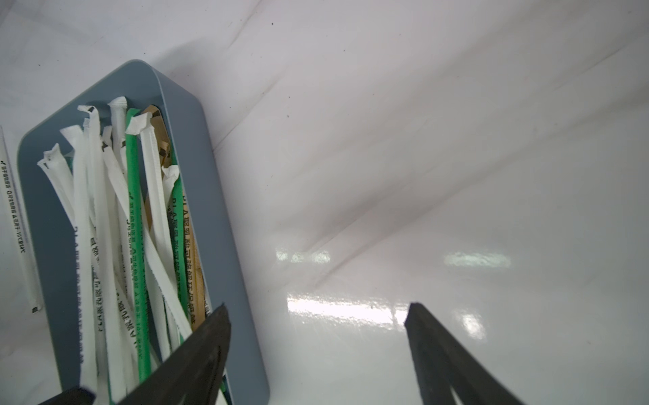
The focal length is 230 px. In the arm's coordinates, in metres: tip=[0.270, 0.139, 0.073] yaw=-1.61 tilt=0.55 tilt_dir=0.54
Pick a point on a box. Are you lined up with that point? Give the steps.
Box: at (218, 211)
Going straight down, the gripper lands at: (348, 277)
Gap right in the picture ≈ -0.098 m
Gap up in the picture ≈ 0.039 m
Picture right, in the arm's axes = (cos(yaw), sin(yaw)) = (cos(-1.61), sin(-1.61)) = (-0.039, -0.999)
Picture up, in the arm's axes = (-sin(yaw), cos(yaw)) = (0.999, -0.039)
Move = gap right × picture right + gap up × picture up = -0.098 × (-0.039, -0.999) + 0.039 × (0.999, -0.039) = (0.043, 0.096) m
New position = tip + move = (0.270, 0.139) + (0.043, 0.096) = (0.313, 0.235) m
Distance to move = √(0.043² + 0.096²) = 0.105 m
Lined up (within 0.02 m)? 0.105 ≥ 0.02, so no
